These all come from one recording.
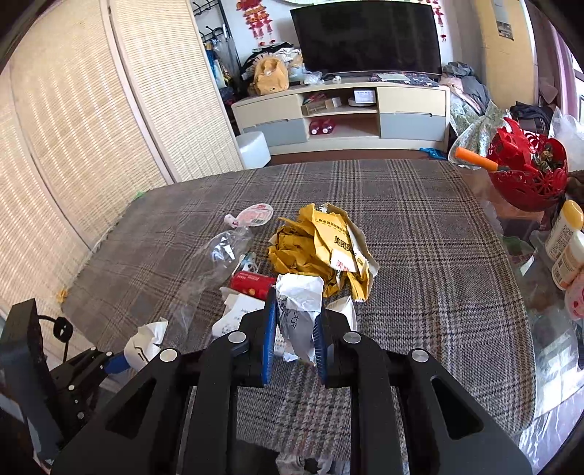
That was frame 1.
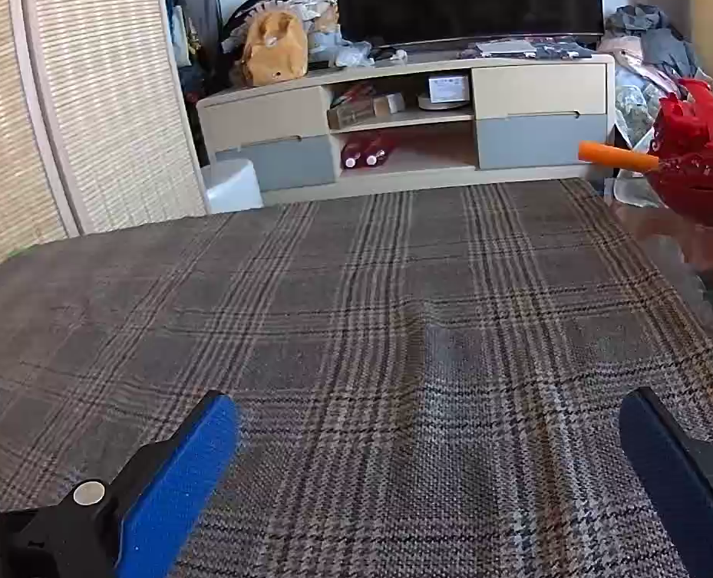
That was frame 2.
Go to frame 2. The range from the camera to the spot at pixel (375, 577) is 19.8 centimetres.
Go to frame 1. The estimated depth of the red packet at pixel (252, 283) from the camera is 24.6 centimetres.
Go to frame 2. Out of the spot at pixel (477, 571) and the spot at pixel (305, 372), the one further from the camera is the spot at pixel (305, 372).
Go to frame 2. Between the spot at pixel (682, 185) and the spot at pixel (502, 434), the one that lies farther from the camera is the spot at pixel (682, 185).
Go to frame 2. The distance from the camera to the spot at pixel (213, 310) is 44.1 centimetres.
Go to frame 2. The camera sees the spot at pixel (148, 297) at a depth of 48.9 centimetres.
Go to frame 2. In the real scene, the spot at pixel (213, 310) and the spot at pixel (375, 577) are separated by 30.6 centimetres, point to point.
